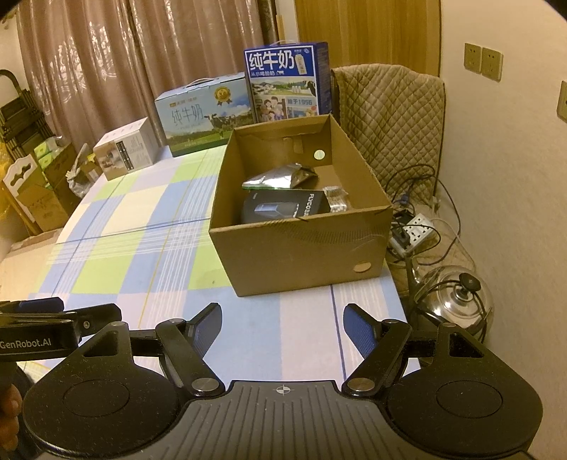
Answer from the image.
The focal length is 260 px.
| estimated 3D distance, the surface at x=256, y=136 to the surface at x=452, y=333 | 533 mm. |
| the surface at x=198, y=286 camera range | 398 mm. |
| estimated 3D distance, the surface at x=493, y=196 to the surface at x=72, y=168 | 1797 mm. |
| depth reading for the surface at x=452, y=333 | 74 mm. |
